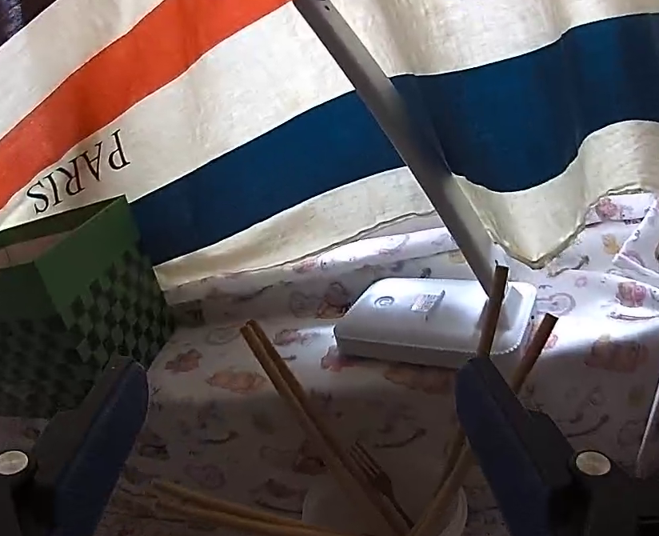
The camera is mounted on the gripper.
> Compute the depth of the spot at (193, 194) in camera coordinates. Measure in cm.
40.5 cm
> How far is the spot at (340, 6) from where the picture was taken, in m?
0.267 m
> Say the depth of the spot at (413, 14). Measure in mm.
226 mm
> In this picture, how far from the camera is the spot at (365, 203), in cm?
37.7 cm
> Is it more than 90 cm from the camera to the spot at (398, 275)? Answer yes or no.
No
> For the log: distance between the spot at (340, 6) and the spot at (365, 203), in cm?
15.5 cm
